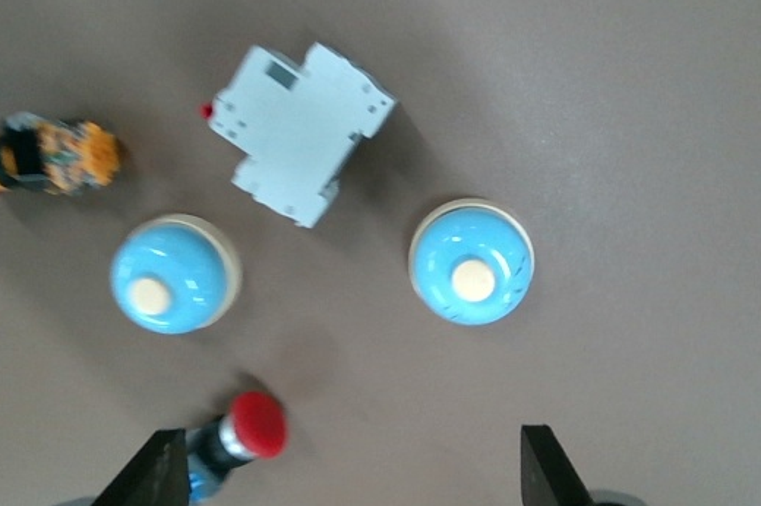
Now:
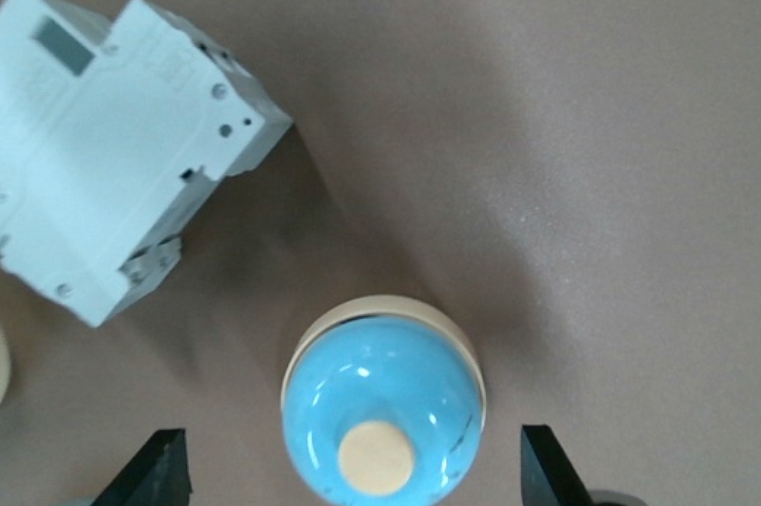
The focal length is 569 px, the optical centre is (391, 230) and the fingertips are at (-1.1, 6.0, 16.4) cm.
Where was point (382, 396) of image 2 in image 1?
[471, 250]
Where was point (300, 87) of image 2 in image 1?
[400, 79]
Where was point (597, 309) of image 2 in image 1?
[596, 192]
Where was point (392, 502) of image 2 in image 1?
[484, 307]
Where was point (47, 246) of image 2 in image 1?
[279, 186]
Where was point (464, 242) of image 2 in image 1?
[508, 161]
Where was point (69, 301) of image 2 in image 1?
[294, 216]
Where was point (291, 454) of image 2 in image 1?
[420, 292]
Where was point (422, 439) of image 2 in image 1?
[498, 269]
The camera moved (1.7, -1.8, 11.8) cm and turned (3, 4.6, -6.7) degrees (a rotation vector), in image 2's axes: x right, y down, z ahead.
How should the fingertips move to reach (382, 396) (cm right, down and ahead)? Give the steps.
Same point in image 1: (471, 250)
Lens distortion: small
Without the rotation = (471, 250) rotated by (-3, -4.6, 6.7) degrees = (421, 286)
Disparity in y = 286 - 396 = -110 px
Pixels from centre = 286 - 230 = 56 px
Depth = (focal length * move down - pixels from centre * move ahead) / disparity = (569 * (-1.8) - 56 * 11.8) / (-110) = (-1024.2 - 660.8) / (-110) = -1685 / (-110) = 15.3 cm
Right of the camera = (x - centre x) * depth / focal length = (382 - 391) * 15.3 / 569 = -0.2 cm
Down from the camera = (y - centre y) * depth / focal length = (396 - 230) * 15.3 / 569 = 4.5 cm
From the fingertips = (right, down, depth) - fingertips = (-0.2, 4.5, 15.3) - (-1.1, 6.0, 16.4) = (0.9, -1.5, -1.1) cm
Between the fingers? maybe
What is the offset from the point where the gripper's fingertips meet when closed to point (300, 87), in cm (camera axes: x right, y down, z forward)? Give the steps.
Same point in image 1: (400, 79)
Lens distortion: small
Without the rotation = (400, 79) rotated by (-3, -4.6, 6.7) degrees = (370, 110)
Disparity in x = 370 - 300 = 70 px
Pixels from centre = 370 - 391 = -21 px
Depth = (focal length * move right - pixels from centre * move ahead) / disparity = (569 * 1.7 - (-21) * 11.8) / 70 = (967.3 - (-247.8)) / 70 = 1215.1 / 70 = 17.4 cm
Right of the camera = (x - centre x) * depth / focal length = (300 - 391) * 17.4 / 569 = -2.8 cm
Down from the camera = (y - centre y) * depth / focal length = (87 - 230) * 17.4 / 569 = -4.4 cm
From the fingertips = (right, down, depth) - fingertips = (-2.8, -4.4, 17.4) - (-1.1, 6.0, 16.4) = (-1.7, -10.4, 1.0) cm
Between the fingers? no
